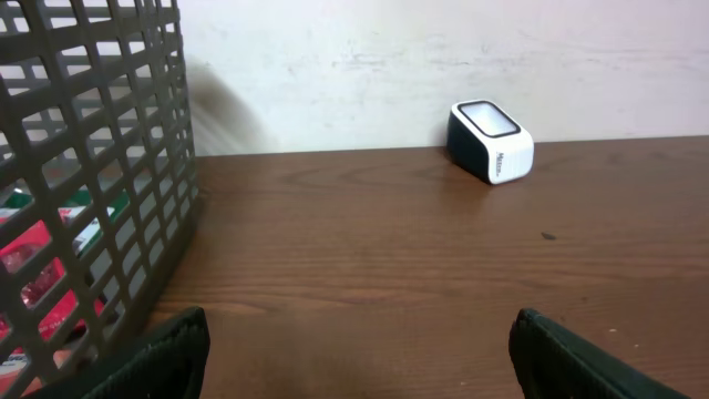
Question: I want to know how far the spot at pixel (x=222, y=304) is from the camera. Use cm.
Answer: 32.1 cm.

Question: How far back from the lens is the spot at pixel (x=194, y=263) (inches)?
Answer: 14.5 in.

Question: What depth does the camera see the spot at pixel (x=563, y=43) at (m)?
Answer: 0.571 m.

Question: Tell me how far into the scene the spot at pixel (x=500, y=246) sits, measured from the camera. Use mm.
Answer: 393 mm.

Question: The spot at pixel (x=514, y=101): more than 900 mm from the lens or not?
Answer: No.

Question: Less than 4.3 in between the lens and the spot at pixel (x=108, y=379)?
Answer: Yes.

